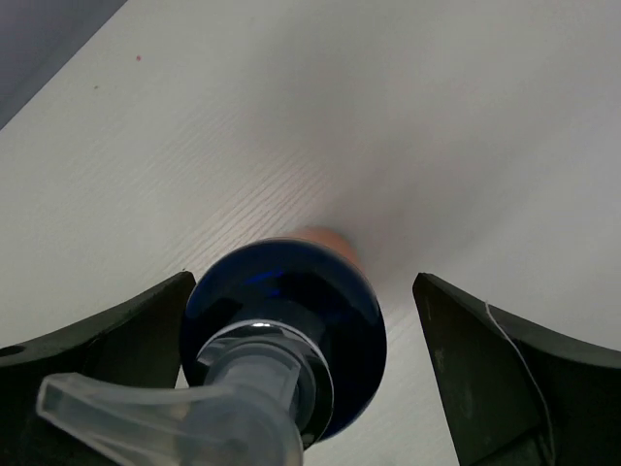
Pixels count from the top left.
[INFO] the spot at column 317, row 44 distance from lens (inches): 8.6
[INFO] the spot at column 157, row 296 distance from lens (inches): 4.6
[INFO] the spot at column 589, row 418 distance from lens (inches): 2.4
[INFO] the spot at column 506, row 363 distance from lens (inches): 3.4
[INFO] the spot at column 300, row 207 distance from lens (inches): 8.8
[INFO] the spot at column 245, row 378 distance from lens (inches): 2.9
